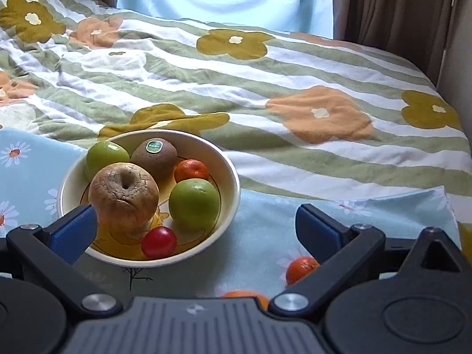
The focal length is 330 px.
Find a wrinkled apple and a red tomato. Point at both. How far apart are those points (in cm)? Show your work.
Wrinkled apple: at (123, 197), depth ≈ 29.9 cm
Red tomato: at (158, 242), depth ≈ 29.7 cm
Offset in the image plane ≈ 5.4 cm
Depth offset = 29.9 - 29.7 = 0.2 cm
Straight-line distance = sqrt(offset in the image plane^2 + depth offset^2) = sqrt(5.4^2 + 0.2^2) = 5.4 cm
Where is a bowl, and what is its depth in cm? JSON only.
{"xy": [230, 207], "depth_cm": 32.7}
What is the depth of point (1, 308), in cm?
4.8
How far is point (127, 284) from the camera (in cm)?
29.0
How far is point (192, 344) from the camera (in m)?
0.05
